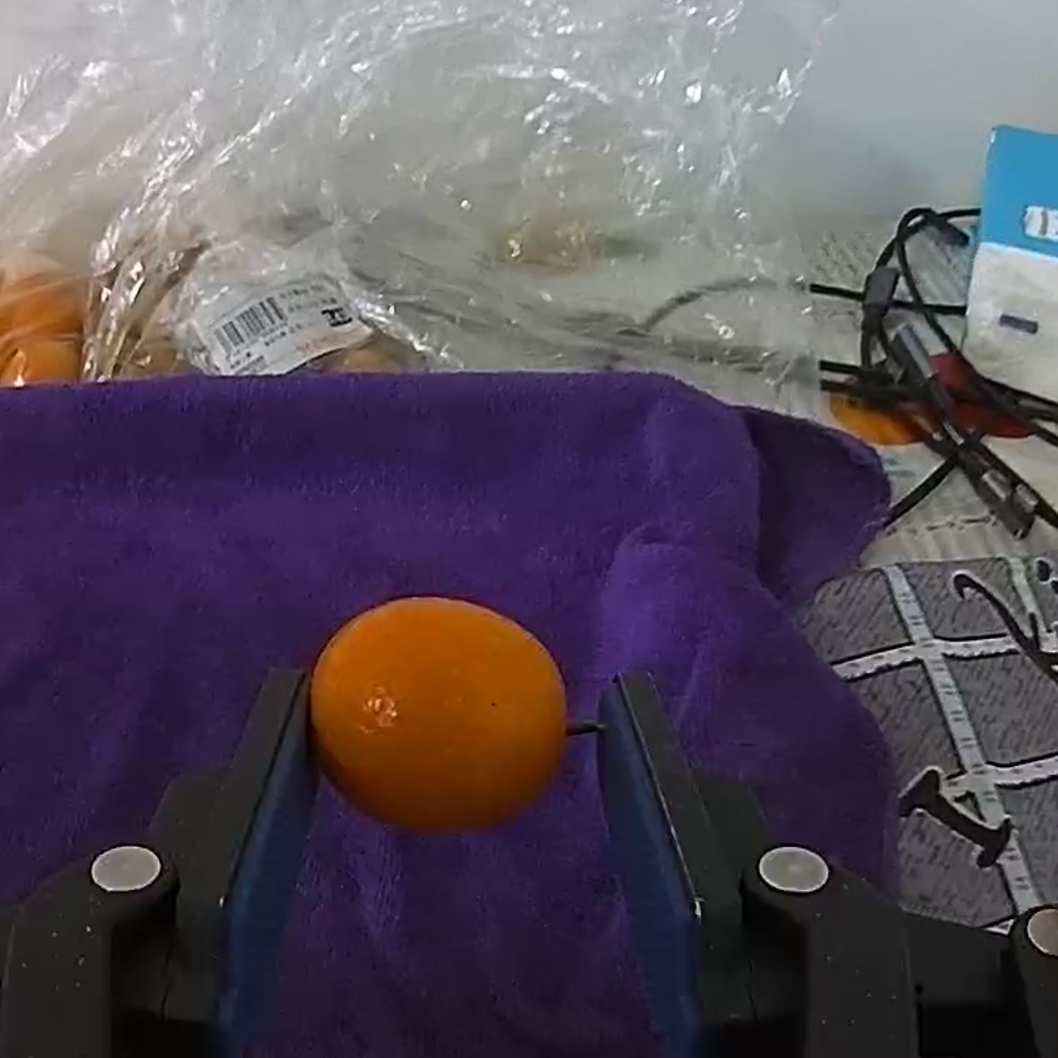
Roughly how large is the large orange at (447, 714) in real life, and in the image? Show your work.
Actual span ≈ 3.1 cm
Opposite edges: (310, 714), (565, 714)
Apparent span = 565 - 310 = 255 px
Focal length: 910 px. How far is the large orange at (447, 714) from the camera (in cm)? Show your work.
Distance from the camera = focal length * actual span / apparent span = 910 * 3.1 / 255 = 11.1 cm
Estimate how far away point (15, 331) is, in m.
0.318
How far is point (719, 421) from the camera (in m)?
0.240
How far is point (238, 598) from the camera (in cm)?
24.5
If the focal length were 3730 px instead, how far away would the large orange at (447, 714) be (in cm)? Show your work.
Distance from the camera = focal length * actual span / apparent span = 3730 * 3.1 / 255 = 45.3 cm
